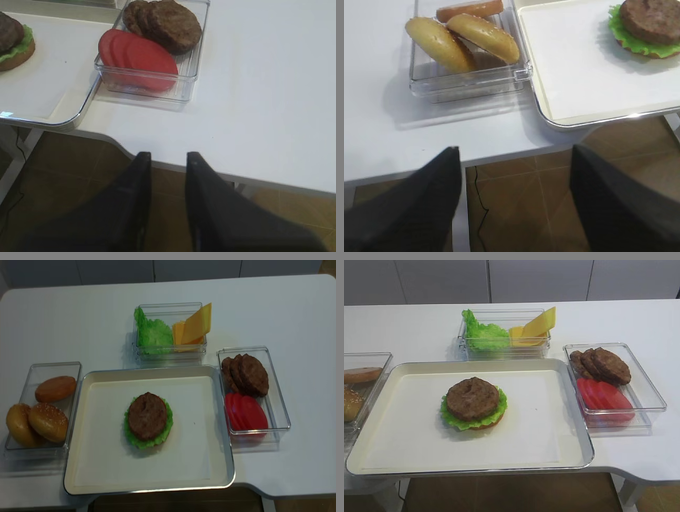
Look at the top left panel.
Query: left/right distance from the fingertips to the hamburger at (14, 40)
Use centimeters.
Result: 22.3 centimeters to the left
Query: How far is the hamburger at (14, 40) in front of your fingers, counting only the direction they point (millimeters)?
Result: Around 287 millimeters
